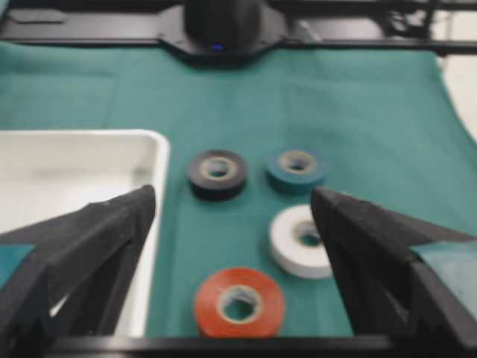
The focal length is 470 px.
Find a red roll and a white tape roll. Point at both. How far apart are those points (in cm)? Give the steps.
Red roll: pixel (247, 285), depth ≈ 41.0 cm
White tape roll: pixel (302, 256), depth ≈ 43.3 cm
Gap in the image plane ≈ 5.5 cm
Depth gap = 43.3 - 41.0 = 2.3 cm
Straight-line distance = √(gap in the image plane² + depth gap²) = √(5.5² + 2.3²) = 6.0 cm
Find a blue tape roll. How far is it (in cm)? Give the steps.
Pixel: (295, 169)
Opposite edges: (267, 171), (327, 171)
Size in pixels = 327 - 267 = 60 px
True size ≈ 6.7 cm
Depth = focal length · true size / size in pixels = 470 · 6.7 / 60 = 52.5 cm
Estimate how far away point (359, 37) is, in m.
0.775
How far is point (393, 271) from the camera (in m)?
0.100
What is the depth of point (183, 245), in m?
0.465
